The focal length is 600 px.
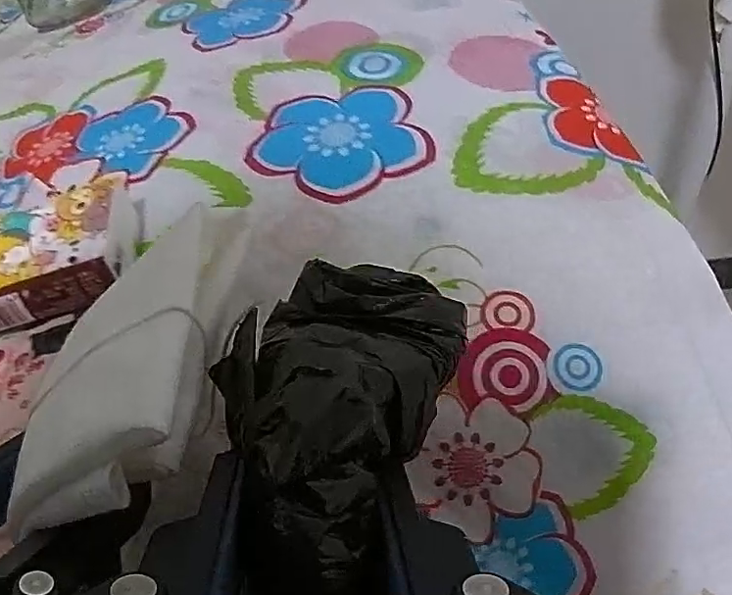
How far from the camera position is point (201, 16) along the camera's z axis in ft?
1.246

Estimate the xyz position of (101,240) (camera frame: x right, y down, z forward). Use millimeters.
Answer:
(-90, -20, 193)

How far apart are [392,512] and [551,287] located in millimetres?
116

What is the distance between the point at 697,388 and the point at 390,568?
12.2 centimetres

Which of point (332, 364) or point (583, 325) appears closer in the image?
point (332, 364)

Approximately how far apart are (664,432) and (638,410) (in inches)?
0.41

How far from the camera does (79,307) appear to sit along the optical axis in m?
0.199

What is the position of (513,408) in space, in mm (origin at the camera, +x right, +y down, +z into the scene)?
(42, 31, 164)

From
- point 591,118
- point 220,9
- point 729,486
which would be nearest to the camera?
point 729,486

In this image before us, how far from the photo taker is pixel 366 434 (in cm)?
9.9

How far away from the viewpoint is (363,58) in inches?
11.94

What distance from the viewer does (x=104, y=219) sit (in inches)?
7.91

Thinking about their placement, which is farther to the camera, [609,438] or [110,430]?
[609,438]

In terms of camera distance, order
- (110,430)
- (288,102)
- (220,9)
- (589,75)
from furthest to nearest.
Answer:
1. (589,75)
2. (220,9)
3. (288,102)
4. (110,430)

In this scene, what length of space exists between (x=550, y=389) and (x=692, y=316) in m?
0.059

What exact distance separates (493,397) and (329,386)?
7.9 cm

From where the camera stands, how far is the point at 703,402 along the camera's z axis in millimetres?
157

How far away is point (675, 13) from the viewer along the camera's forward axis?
2.028 ft

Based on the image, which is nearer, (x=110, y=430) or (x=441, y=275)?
(x=110, y=430)

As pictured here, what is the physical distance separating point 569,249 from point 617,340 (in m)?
0.040

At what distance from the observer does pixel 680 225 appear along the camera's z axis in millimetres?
204

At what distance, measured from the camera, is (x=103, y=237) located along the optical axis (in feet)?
0.636

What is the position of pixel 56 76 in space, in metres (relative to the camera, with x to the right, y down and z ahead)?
(-0.208, -0.155, 0.356)
